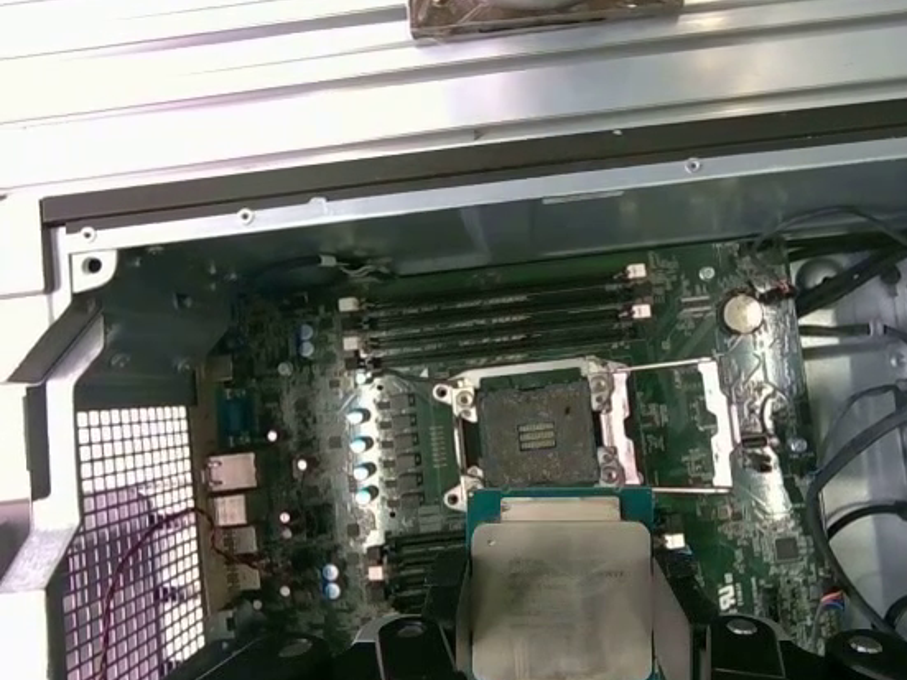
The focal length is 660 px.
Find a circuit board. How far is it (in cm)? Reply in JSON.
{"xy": [326, 395], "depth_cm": 34.4}
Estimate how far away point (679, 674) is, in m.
0.12
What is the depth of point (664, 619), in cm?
14.0
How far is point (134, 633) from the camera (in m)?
0.25
